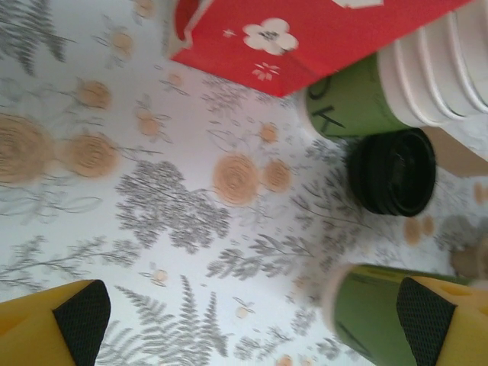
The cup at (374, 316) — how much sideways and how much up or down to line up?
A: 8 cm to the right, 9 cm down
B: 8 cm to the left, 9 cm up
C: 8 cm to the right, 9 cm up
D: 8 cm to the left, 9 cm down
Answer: A
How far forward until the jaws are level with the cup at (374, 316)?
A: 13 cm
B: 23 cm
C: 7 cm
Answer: C
